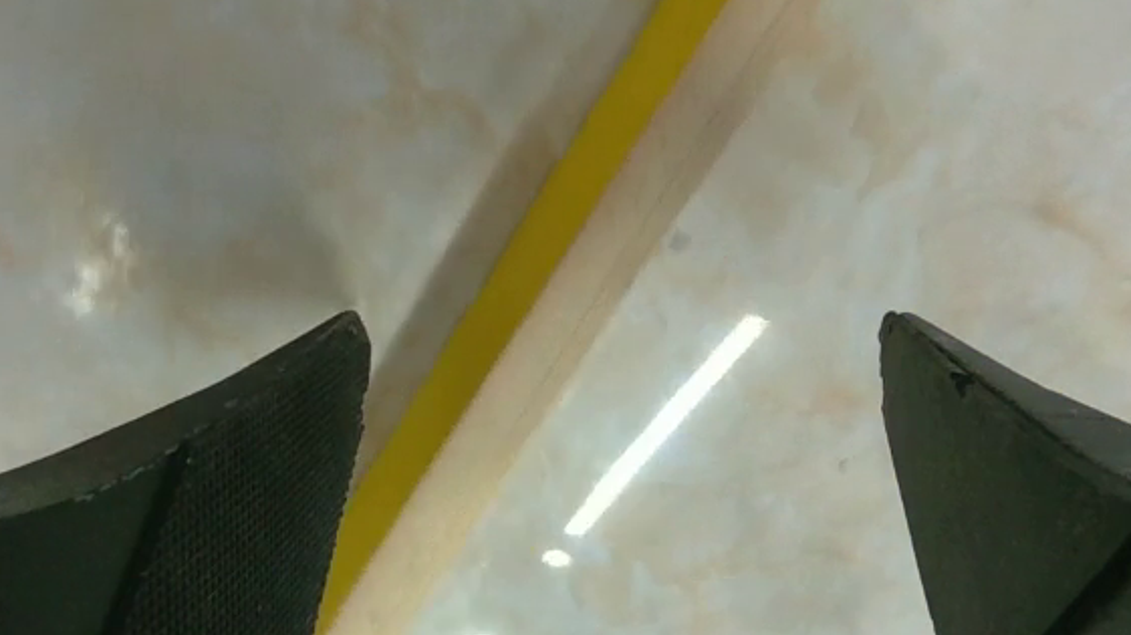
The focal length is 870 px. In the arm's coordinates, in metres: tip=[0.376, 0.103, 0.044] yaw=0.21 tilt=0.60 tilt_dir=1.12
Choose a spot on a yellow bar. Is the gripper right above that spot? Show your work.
Yellow bar: pixel (656, 47)
Spot straight below the gripper: (574, 274)
Error right in the image ≈ 0.015 m
Error up in the image ≈ 0.044 m
Image right, in the arm's axes = (cos(yaw), sin(yaw)) = (cos(0.21), sin(0.21)) = (0.978, 0.208)
Image up, in the arm's axes = (-sin(yaw), cos(yaw)) = (-0.208, 0.978)
Move = error right · image right + error up · image up = 0.015 · (0.978, 0.208) + 0.044 · (-0.208, 0.978) = (0.006, 0.046) m
Goal = tip + move = (0.376, 0.103) + (0.006, 0.046) = (0.382, 0.149) m
Distance to move = √(0.006² + 0.046²) = 0.046 m
Lined up (within 0.02 m)? 0.046 ≥ 0.02, so no
